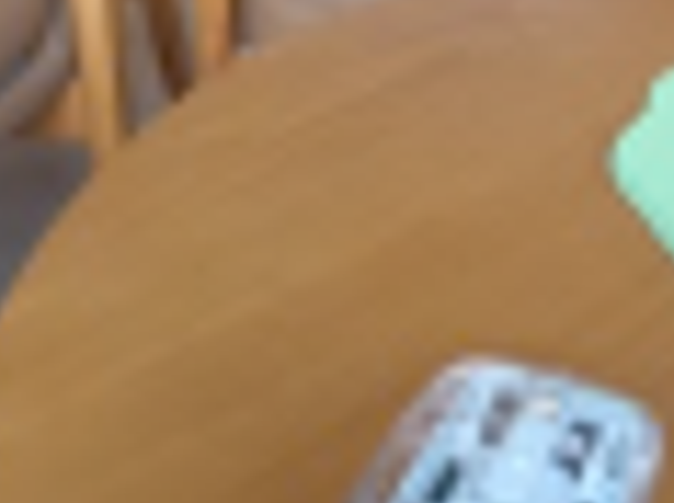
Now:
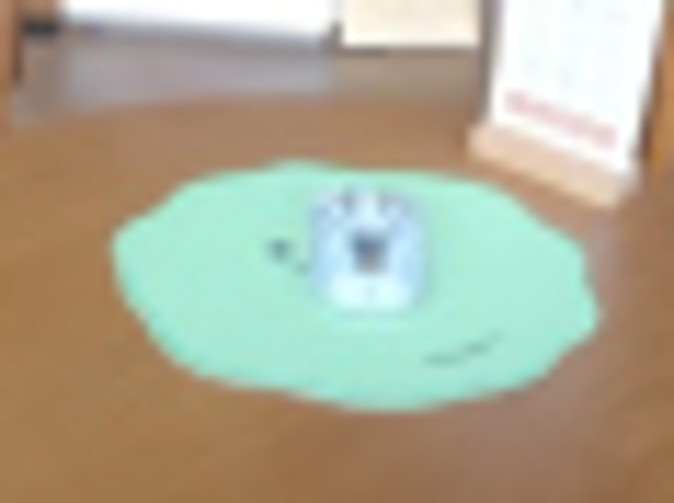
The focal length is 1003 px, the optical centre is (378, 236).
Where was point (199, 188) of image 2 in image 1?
out of view
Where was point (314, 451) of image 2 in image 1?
out of view
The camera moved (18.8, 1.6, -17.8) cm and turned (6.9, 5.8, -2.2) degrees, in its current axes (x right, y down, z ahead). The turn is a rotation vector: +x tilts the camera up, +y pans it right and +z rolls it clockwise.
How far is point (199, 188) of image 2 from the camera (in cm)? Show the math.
Match in image 1: out of view, so can't triangulate
Depth ~ 58.7 cm
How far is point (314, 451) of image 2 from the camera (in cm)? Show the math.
Match in image 1: out of view, so can't triangulate
Depth ~ 41.1 cm
